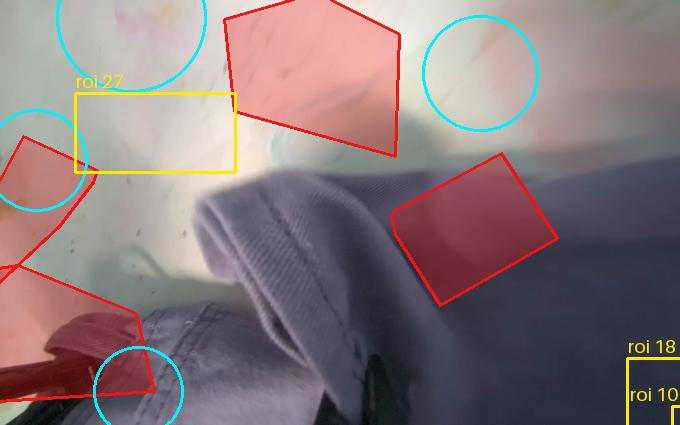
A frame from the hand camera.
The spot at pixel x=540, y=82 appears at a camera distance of 12.2cm.
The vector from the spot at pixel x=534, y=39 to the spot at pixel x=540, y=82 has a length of 2.1cm.
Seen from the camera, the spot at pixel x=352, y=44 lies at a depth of 15.0cm.
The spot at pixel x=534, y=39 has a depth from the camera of 12.5cm.
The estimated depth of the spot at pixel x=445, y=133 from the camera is 13.2cm.
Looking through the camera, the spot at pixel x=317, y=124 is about 15.2cm away.
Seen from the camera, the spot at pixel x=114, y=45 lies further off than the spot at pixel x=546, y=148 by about 8.3cm.
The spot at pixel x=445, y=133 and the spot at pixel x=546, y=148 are 4.6cm apart.
